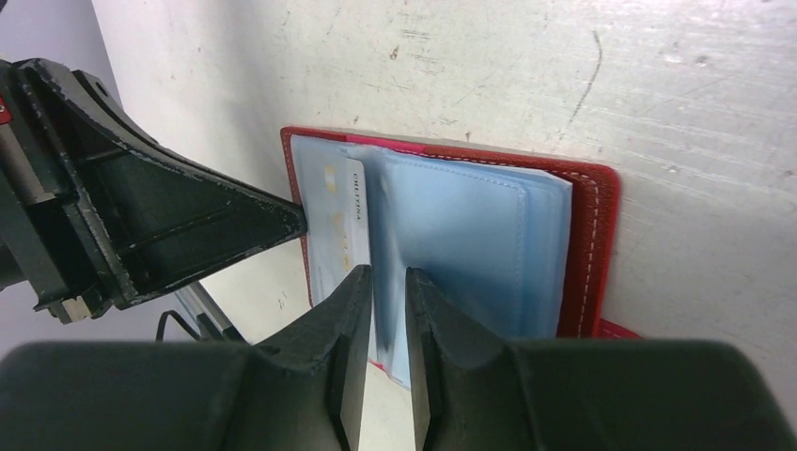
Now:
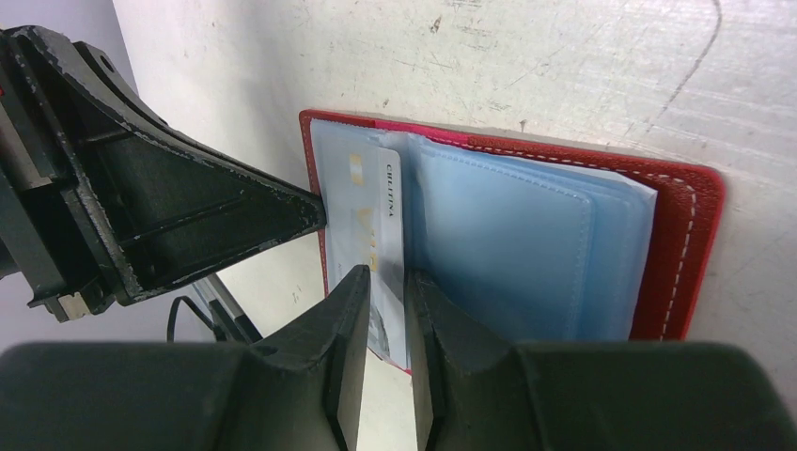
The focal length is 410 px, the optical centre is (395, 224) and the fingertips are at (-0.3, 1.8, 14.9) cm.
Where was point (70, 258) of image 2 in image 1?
[72, 266]
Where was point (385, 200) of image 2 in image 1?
[353, 205]
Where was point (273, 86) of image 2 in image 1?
[256, 106]
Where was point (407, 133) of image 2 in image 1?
[372, 146]
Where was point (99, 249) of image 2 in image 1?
[97, 257]
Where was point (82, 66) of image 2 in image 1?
[81, 92]
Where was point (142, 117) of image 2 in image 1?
[136, 137]
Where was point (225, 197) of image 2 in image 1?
[213, 208]
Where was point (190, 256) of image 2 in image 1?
[181, 263]
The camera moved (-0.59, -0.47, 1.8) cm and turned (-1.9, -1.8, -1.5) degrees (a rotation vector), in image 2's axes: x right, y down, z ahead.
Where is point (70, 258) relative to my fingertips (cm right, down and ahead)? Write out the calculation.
Same point in image 1: (72, 266)
Lens distortion: small
Corrected for the turn = (72, 266) rotated by (1.9, 1.8, 1.5) degrees = (92, 243)
Parallax in x = 92 − 70 = 22 px
Pixels from centre = 92 − 395 = -303 px
Depth = (focal length × move right − pixels from centre × move ahead) ÷ parallax = (410 × (-0.59) − (-303) × 1.8) ÷ 22 = (-241.9 − (-545.4)) ÷ 22 = 303.5 ÷ 22 = 13.8 cm
Right of the camera ≈ -11.1 cm
Down from the camera ≈ 1.2 cm
Offset = (right, down, depth) − fingertips = (-11.1, 1.2, 13.8) − (-0.3, 1.8, 14.9) = (-10.8, -0.6, -1.1) cm
Between the fingers? no
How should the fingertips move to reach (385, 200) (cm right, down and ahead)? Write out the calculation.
Same point in image 1: (353, 205)
Lens distortion: small, but the point shifts too little to triangulate reliably
Estimated depth ≈ 14.3 cm
Right of the camera = (x − centre x) × depth ÷ focal length = (385 − 395) × 14.3 ÷ 410 = -0.3 cm
Down from the camera = (y − centre y) × depth ÷ focal length = (200 − 224) × 14.3 ÷ 410 = -0.8 cm
Offset = (right, down, depth) − fingertips = (-0.3, -0.8, 14.3) − (-0.3, 1.8, 14.9) = (0.0, -2.6, -0.6) cm
Between the fingers? no
